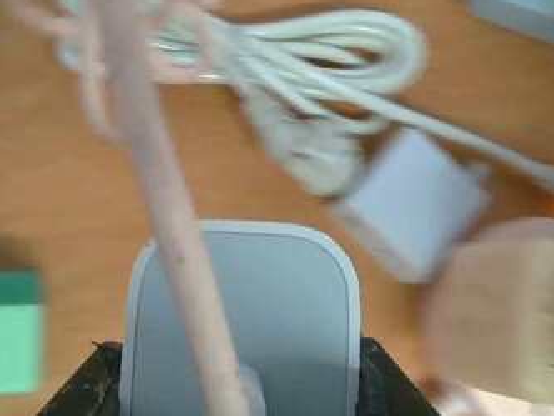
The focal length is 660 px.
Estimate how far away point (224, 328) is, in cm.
7.3
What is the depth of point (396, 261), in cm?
28.9
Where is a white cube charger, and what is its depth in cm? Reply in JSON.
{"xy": [414, 201], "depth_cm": 28.7}
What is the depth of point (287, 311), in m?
0.075
